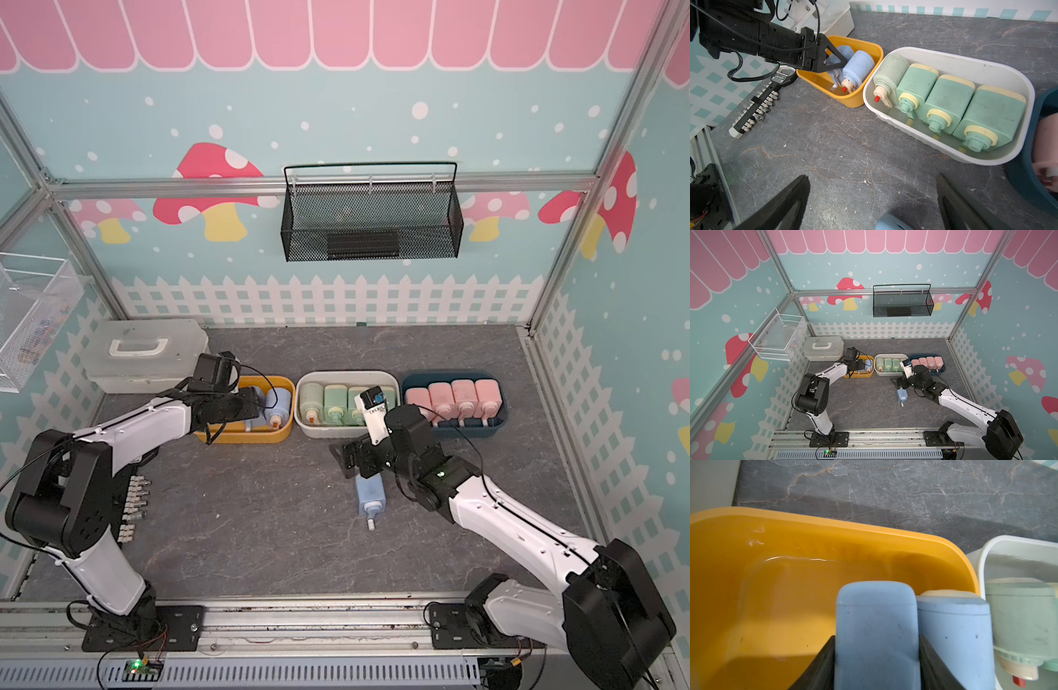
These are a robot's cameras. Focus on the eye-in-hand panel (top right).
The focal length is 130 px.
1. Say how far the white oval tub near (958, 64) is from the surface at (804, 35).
0.298 m
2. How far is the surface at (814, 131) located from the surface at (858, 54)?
0.213 m
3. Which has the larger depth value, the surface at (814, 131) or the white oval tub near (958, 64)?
the surface at (814, 131)
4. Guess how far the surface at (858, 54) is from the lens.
0.280 m
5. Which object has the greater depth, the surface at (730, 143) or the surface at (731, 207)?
the surface at (730, 143)
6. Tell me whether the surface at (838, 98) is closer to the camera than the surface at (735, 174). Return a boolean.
true
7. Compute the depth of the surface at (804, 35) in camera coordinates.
0.231 m
